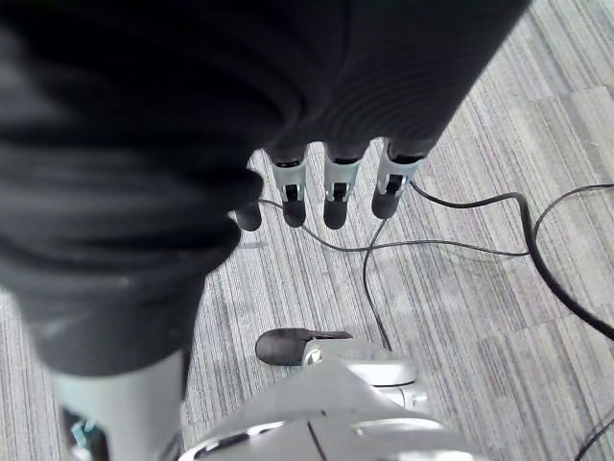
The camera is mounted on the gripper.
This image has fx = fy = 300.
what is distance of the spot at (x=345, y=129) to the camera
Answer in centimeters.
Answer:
About 9 cm from the camera.
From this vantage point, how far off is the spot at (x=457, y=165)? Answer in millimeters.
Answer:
631 mm from the camera.
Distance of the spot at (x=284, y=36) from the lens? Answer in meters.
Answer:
The depth is 0.05 m.
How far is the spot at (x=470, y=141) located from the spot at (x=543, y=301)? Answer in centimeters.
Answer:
Somewhere around 35 cm.
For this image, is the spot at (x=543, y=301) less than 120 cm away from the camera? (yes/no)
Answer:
yes
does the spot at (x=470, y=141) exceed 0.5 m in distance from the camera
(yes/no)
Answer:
yes
